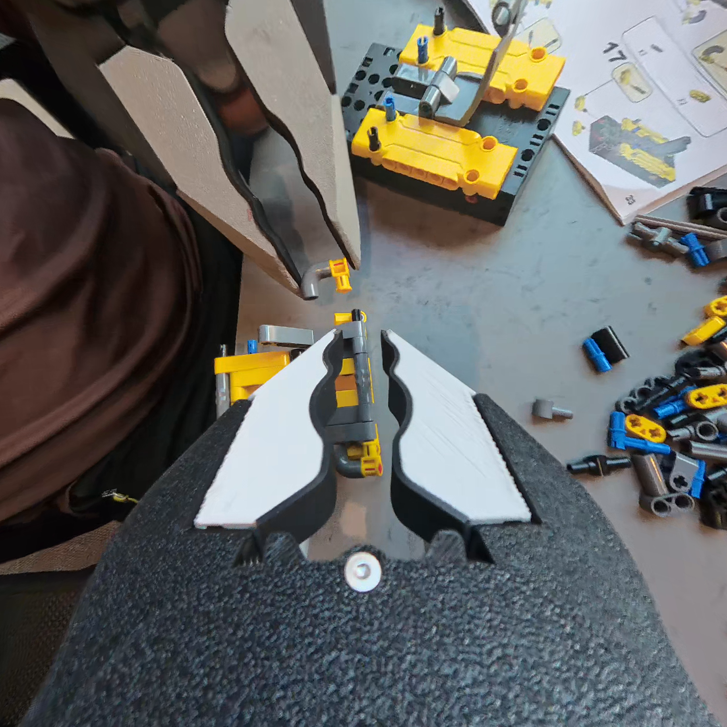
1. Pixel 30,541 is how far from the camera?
35.5 centimeters.
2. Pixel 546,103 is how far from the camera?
14.8 centimeters.
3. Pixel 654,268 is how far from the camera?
15.0 centimeters.
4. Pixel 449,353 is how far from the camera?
16.3 centimeters.
